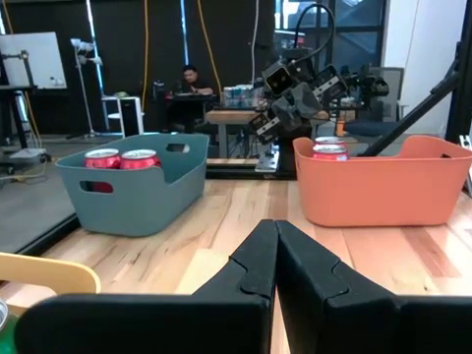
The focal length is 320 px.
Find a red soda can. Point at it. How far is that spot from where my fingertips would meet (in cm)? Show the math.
Where the fingertips would meet: at (275, 235), depth ≈ 11.0 cm
Red soda can: at (331, 152), depth ≈ 52.2 cm
Forward = object depth − fingertip depth = 52.2 − 11.0 = 41.2 cm
Right of the fingertips ≈ 13.1 cm
Down from the fingertips ≈ -6.3 cm
Distance = √(forward² + right² + down²) = √(41.2² + 13.1² + (-6.3)²) = 43.7 cm
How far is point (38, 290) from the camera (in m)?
0.39
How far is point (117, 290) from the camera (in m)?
0.39
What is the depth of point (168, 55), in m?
3.85
